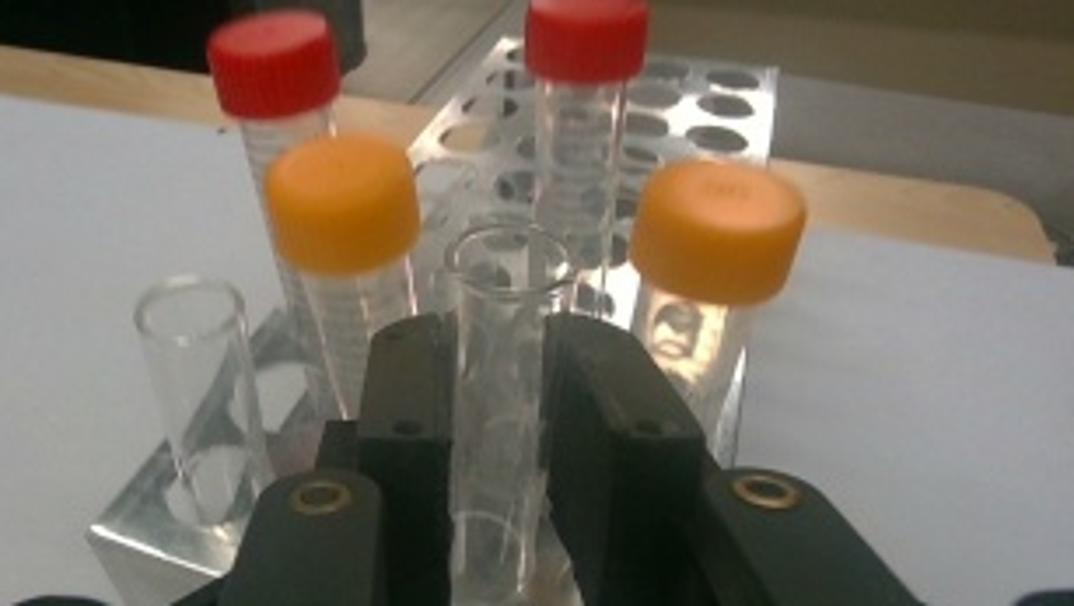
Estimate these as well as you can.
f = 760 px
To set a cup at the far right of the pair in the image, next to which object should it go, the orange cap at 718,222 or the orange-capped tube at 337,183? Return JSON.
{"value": "the orange cap"}
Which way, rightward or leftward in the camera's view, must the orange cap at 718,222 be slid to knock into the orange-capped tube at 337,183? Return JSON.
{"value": "leftward"}
